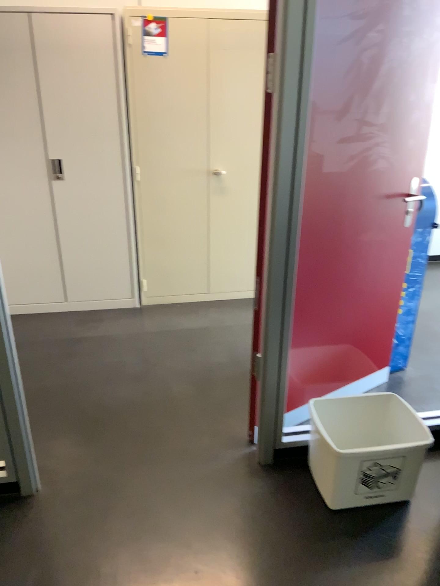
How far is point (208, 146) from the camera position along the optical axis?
3.25 meters

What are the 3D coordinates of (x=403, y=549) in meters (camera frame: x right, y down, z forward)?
(0.66, 0.94, 1.75)

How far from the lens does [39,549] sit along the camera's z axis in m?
1.73

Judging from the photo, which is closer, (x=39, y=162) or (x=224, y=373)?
(x=224, y=373)

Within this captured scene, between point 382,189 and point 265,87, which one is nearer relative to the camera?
point 265,87

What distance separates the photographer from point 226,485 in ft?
6.57

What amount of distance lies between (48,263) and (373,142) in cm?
225

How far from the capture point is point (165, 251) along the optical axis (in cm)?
347

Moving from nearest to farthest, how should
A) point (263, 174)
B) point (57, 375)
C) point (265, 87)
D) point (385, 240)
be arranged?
1. point (265, 87)
2. point (263, 174)
3. point (385, 240)
4. point (57, 375)

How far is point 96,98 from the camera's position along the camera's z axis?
297 cm

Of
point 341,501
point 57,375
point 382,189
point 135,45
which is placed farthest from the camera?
point 135,45

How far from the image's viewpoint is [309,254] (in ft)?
6.78

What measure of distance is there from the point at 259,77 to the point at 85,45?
108cm

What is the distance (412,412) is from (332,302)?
596 mm

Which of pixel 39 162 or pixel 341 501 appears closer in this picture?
pixel 341 501

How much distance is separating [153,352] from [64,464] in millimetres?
978

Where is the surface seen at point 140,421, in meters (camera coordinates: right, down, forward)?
(-0.38, 0.65, 2.37)

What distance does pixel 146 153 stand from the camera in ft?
10.4

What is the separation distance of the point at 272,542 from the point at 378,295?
1.27 m

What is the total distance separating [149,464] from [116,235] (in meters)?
1.69

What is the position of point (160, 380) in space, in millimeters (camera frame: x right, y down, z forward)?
(-323, 515, 2697)

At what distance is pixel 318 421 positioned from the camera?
209cm

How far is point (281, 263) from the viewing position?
1.80 metres
